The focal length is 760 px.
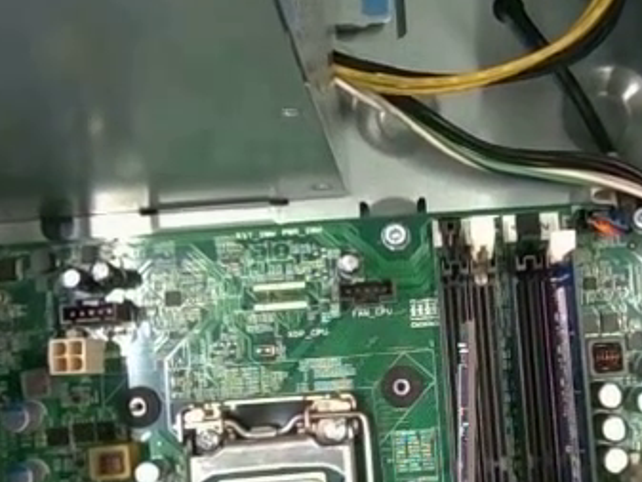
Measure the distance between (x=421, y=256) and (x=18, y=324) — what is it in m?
0.118

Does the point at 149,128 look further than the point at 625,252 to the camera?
No

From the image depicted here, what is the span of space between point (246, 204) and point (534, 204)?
86 mm

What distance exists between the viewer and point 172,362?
222mm

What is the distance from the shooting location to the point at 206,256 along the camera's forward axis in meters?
0.226

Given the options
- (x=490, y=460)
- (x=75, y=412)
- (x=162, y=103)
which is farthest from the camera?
(x=75, y=412)

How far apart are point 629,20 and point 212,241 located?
5.76 inches

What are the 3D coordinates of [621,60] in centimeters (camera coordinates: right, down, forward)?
(9.4, -5.7, 23.3)

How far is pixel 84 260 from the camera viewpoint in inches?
9.03

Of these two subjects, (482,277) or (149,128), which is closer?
(149,128)

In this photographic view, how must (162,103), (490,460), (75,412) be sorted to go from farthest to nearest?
(75,412) > (490,460) > (162,103)

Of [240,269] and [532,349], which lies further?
[240,269]

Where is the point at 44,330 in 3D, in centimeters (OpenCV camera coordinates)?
(-7.9, 2.6, 22.8)

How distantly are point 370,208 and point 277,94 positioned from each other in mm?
89

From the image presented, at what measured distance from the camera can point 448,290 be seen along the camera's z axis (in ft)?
0.690

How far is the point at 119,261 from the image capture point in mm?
229

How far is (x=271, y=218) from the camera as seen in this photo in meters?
0.231

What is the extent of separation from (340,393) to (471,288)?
48mm

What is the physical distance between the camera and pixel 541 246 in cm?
20.3

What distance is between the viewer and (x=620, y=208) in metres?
0.210

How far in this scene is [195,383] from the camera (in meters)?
0.220

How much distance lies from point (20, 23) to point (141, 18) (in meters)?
0.017

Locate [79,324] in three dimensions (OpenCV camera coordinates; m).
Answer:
(-0.069, 0.025, 0.225)
